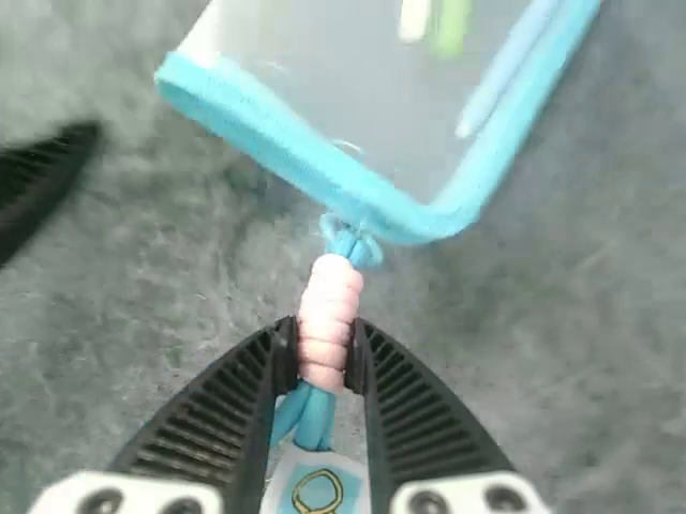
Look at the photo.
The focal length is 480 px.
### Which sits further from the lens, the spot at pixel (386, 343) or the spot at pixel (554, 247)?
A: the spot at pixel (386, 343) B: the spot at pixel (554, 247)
B

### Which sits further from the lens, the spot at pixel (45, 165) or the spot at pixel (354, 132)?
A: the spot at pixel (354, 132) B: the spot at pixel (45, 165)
A

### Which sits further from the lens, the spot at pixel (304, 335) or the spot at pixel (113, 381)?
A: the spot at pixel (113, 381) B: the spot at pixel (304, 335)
A

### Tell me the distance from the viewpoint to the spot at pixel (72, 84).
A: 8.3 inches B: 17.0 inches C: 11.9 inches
A

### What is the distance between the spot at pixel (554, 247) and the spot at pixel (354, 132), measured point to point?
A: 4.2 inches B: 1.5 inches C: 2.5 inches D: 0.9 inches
A

